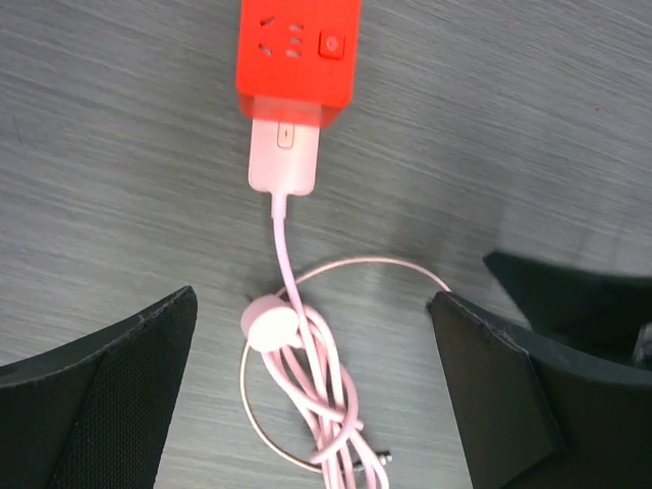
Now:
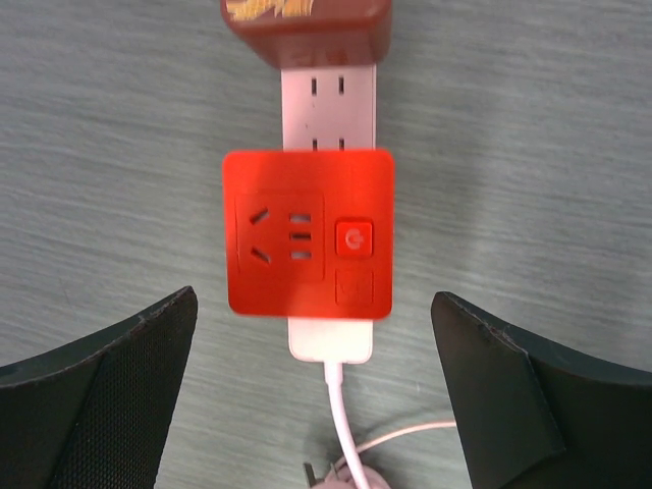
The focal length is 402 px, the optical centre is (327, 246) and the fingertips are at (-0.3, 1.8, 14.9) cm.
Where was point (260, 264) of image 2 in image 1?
[263, 56]
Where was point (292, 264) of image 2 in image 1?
[286, 59]
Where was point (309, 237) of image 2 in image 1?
[301, 41]
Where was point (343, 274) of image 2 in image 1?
[321, 70]
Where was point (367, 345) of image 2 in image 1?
[310, 180]
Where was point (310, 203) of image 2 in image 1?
[304, 17]
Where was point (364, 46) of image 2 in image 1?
out of view
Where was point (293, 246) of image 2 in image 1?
[289, 45]
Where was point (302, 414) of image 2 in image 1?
[244, 258]
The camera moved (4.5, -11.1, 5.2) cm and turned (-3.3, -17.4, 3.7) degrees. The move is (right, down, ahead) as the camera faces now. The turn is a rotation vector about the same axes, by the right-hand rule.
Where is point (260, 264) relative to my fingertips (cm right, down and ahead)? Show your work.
Same point in image 1: (263, 56)
Lens distortion: small
Without the rotation = (263, 56) rotated by (3.3, 17.4, -3.7) degrees = (373, 29)
Shift in y = 29 - 264 = -235 px
Pixels from centre = 29 - 246 = -217 px
Depth = (focal length * move down - pixels from centre * move ahead) / shift = (402 * (-11.1) - (-217) * 5.2) / (-235) = (-4462.2 - (-1128.4)) / (-235) = -3333.8 / (-235) = 14.2 cm
Right of the camera = (x - centre x) * depth / focal length = (260 - 327) * 14.2 / 402 = -2.4 cm
Down from the camera = (y - centre y) * depth / focal length = (264 - 246) * 14.2 / 402 = 0.6 cm
From the fingertips = (right, down, depth) - fingertips = (-2.4, 0.6, 14.2) - (-0.3, 1.8, 14.9) = (-2.1, -1.2, -0.7) cm
Would closing now pinch that exact spot? maybe
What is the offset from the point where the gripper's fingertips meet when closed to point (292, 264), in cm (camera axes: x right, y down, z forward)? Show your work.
Same point in image 1: (286, 59)
Lens distortion: small
Without the rotation = (286, 59) rotated by (3.3, 17.4, -3.7) degrees = (396, 27)
Shift in y = 27 - 264 = -237 px
Pixels from centre = 27 - 246 = -219 px
Depth = (focal length * move down - pixels from centre * move ahead) / shift = (402 * (-11.1) - (-219) * 5.2) / (-237) = (-4462.2 - (-1138.8)) / (-237) = -3323.4 / (-237) = 14.0 cm
Right of the camera = (x - centre x) * depth / focal length = (292 - 327) * 14.0 / 402 = -1.2 cm
Down from the camera = (y - centre y) * depth / focal length = (264 - 246) * 14.0 / 402 = 0.6 cm
From the fingertips = (right, down, depth) - fingertips = (-1.2, 0.6, 14.0) - (-0.3, 1.8, 14.9) = (-0.9, -1.2, -0.9) cm
Would closing now pinch that exact spot? maybe
